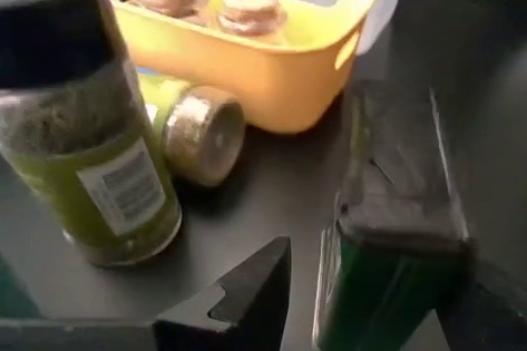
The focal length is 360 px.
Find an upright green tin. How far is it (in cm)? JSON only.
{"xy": [387, 265], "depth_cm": 7.9}
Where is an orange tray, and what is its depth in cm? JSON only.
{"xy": [281, 65], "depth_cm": 16.9}
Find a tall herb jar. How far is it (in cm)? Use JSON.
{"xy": [75, 144], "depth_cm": 10.3}
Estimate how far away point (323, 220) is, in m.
0.18
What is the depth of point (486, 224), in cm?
18.4
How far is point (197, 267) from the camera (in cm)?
15.4
